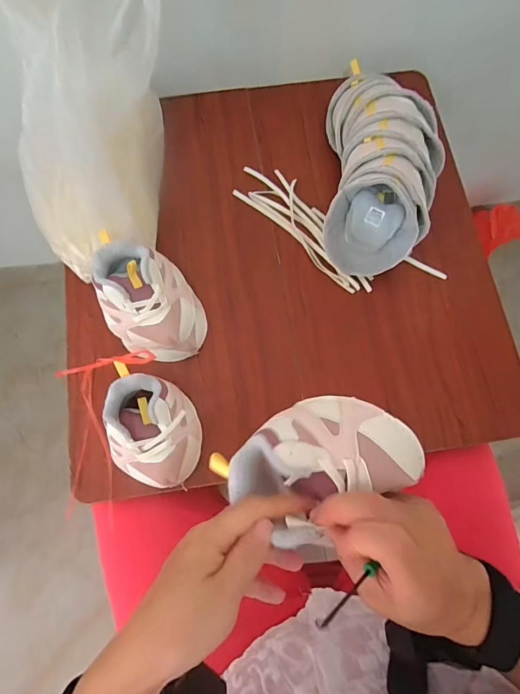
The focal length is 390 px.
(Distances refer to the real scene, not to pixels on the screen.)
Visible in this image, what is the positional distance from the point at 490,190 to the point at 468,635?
1244 mm

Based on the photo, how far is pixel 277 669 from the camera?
33.7 centimetres

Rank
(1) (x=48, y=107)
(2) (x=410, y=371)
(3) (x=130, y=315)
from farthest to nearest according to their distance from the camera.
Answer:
(2) (x=410, y=371) > (3) (x=130, y=315) > (1) (x=48, y=107)

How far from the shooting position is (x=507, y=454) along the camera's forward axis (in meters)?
1.038

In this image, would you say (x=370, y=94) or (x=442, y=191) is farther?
(x=442, y=191)

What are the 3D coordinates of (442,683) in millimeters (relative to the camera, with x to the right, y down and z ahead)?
(144, 266, 307)

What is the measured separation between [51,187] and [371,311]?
0.405 meters

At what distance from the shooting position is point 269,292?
526 millimetres

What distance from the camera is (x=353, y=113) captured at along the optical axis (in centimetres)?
51.3

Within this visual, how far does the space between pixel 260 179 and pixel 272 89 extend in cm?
18.2

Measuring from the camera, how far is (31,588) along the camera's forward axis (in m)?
0.922

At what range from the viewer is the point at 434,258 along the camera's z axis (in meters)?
0.547

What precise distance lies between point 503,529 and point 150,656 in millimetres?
438

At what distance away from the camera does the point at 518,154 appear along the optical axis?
110.1 cm

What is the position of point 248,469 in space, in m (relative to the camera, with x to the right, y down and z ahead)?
(-0.008, 0.087, 0.275)

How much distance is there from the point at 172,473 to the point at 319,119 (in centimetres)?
56.1

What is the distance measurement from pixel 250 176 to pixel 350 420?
1.414 ft

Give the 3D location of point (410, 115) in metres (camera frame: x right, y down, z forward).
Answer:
(0.187, -0.286, 0.477)

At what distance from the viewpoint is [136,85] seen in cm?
34.2

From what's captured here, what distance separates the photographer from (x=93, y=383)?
48.9cm

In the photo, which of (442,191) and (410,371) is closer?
(410,371)

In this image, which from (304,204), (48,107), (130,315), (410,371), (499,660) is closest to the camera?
(499,660)

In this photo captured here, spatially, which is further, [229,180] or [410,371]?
[229,180]
